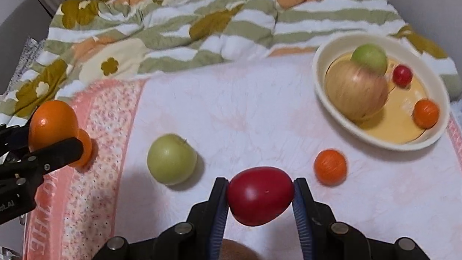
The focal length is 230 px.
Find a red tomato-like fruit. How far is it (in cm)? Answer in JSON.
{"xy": [261, 192], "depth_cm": 10.4}
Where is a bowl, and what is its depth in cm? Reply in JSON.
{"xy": [343, 45], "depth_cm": 30.5}
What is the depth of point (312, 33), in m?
0.626
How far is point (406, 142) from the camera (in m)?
0.232
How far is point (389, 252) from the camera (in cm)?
6.5
